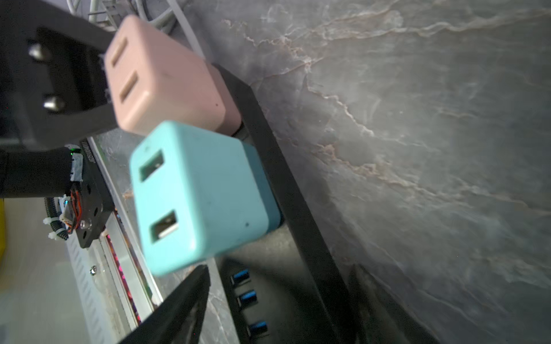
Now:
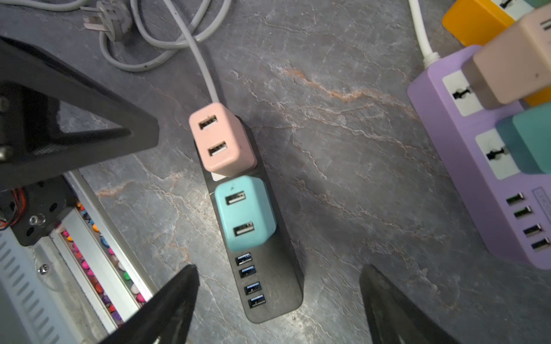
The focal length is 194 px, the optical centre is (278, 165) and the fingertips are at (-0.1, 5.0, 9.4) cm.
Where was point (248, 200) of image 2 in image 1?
[168, 168]
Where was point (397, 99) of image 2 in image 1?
out of view
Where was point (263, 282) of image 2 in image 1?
[270, 322]
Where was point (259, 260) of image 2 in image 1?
[261, 285]
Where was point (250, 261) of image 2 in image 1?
[248, 282]
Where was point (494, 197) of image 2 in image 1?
out of view
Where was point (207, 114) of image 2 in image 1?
[119, 40]
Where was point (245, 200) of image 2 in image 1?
[163, 167]
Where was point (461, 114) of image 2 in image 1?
out of view
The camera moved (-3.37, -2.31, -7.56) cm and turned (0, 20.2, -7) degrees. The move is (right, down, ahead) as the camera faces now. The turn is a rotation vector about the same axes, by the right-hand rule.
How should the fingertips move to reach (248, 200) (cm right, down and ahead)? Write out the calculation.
Same point in image 1: (168, 168)
Lens distortion: small
Without the rotation = (168, 168) rotated by (0, -20.2, 7) degrees = (50, 146)
Parallax in x = 50 - 248 = -198 px
Pixels from centre = 50 - 278 = -228 px
Depth = (focal length * move right - pixels from centre * move ahead) / parallax = (194 * (-3.37) - (-228) * (-7.56)) / (-198) = (-653.78 - 1723.68) / (-198) = -2377.46 / (-198) = 12.0 cm
Right of the camera ~ -1.9 cm
Down from the camera ~ 2.0 cm
Offset = (right, down, depth) - fingertips = (-1.9, 2.0, 12.0) - (-0.1, 5.0, 9.4) = (-1.8, -3.0, 2.6) cm
Would closing now pinch that exact spot? no
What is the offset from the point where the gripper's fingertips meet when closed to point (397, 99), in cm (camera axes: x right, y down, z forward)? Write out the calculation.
Same point in image 1: out of view, so can't triangulate
Depth by eye ~ 18.8 cm
Right of the camera ~ 11.5 cm
Down from the camera ~ -6.0 cm
Offset = (right, down, depth) - fingertips = (11.5, -6.0, 18.8) - (-0.1, 5.0, 9.4) = (11.6, -11.0, 9.4) cm
Would closing now pinch that exact spot? no
